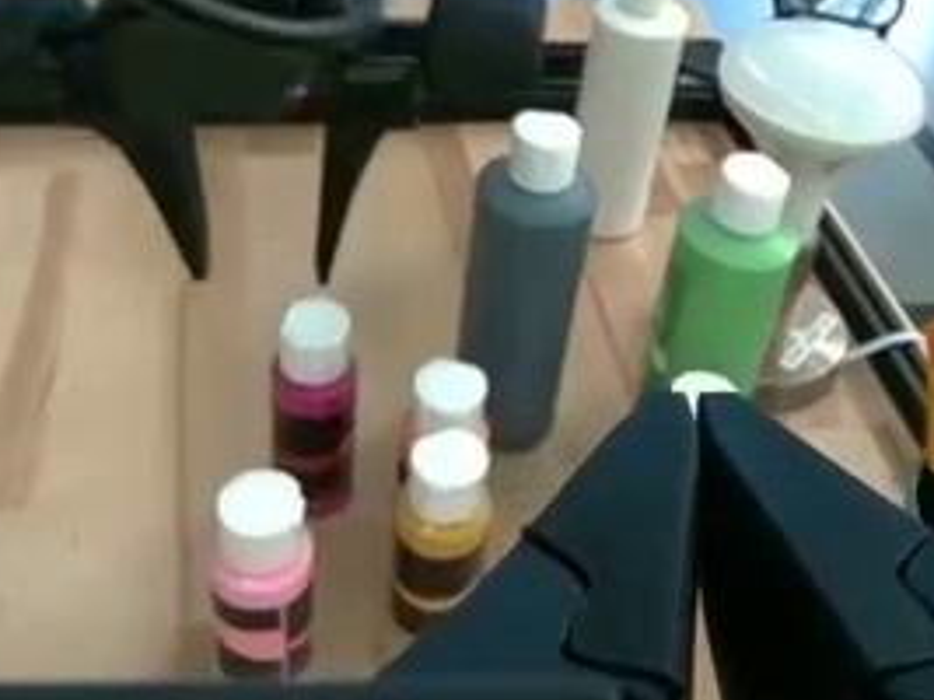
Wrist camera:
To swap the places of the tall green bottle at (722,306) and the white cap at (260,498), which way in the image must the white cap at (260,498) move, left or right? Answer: right
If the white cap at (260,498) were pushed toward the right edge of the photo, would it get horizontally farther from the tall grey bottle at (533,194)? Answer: no
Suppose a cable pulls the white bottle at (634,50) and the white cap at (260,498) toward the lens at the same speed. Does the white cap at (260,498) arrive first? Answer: yes
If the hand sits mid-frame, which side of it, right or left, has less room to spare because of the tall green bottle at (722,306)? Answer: right
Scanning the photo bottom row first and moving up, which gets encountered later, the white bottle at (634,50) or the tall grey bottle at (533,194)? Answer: the white bottle
